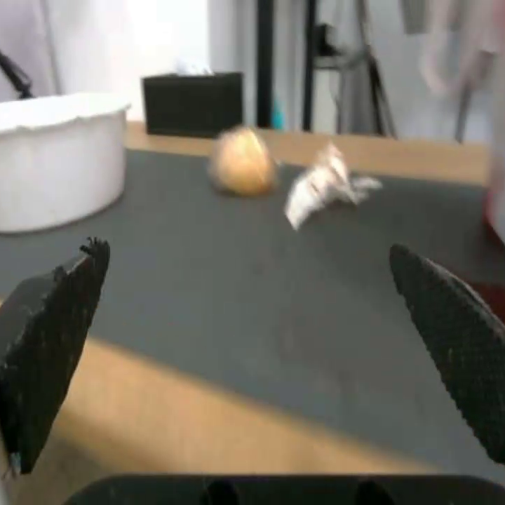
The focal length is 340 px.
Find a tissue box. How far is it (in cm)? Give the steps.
Position in the image: (187, 106)
Opposite edges: (145, 106), (242, 104)
Apparent span = √((242 − 145)² + (106 − 104)²) = 97 px
Actual span ≈ 22.8 cm
Depth = focal length × actual span / apparent span = 340 × 22.8 / 97 = 79.9 cm
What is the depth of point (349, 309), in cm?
25.8
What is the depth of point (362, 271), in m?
0.30
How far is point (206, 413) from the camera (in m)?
0.20
